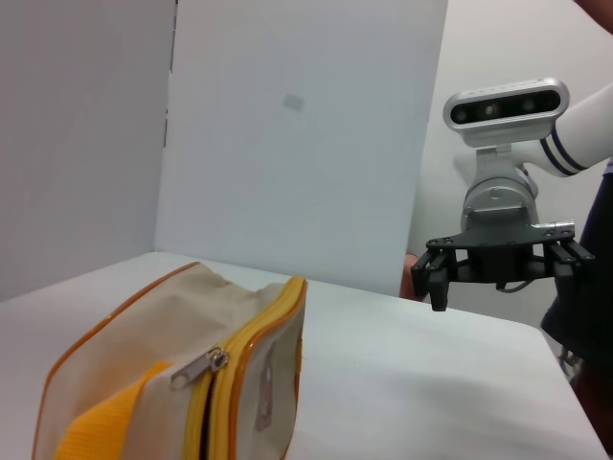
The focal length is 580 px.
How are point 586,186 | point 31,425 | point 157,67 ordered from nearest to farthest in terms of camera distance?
point 31,425 → point 157,67 → point 586,186

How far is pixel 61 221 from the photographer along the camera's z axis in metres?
0.708

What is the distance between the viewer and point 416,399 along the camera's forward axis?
522 mm

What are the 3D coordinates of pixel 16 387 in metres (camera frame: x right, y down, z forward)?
(-0.219, 0.120, 0.455)

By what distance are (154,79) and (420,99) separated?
384 millimetres

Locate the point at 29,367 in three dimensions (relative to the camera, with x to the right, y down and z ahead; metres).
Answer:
(-0.227, 0.113, 0.494)

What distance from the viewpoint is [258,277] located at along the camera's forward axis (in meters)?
0.854

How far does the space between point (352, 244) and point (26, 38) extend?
50.0 cm

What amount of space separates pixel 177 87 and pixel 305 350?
48.7 centimetres

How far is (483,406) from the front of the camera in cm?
52.7

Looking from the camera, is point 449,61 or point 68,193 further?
point 449,61

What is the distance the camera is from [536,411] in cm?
53.3

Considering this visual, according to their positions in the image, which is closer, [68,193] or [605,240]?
[68,193]

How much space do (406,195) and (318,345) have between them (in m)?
0.320

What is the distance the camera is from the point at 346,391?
1.705 ft

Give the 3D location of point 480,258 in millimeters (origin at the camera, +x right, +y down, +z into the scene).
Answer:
(133, 19, 431)

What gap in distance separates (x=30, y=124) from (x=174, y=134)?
0.966 ft

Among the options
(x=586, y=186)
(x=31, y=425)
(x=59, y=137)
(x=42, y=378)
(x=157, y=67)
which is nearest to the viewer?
(x=31, y=425)

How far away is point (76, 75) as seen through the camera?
686mm

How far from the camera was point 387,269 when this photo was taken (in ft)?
2.861

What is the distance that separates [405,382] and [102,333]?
0.338 meters

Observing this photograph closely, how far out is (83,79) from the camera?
2.291ft

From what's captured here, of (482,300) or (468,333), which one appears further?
(482,300)
